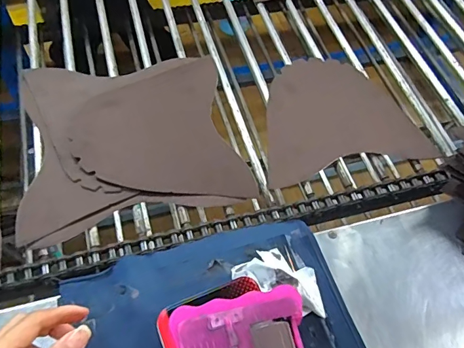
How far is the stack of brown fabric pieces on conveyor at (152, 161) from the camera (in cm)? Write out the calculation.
Endpoints: (24, 193), (259, 193)
Actual size ≈ 33.2 cm
Size in pixels = 259 - 24 = 235 px
Focal length ≈ 420 px
Depth = focal length * actual size / size in pixels = 420 * 33.2 / 235 = 59.3 cm
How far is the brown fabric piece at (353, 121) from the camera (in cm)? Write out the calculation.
Endpoints: (267, 154), (440, 154)
Actual size ≈ 26.4 cm
Size in pixels = 440 - 267 = 173 px
Depth = focal length * actual size / size in pixels = 420 * 26.4 / 173 = 64.1 cm
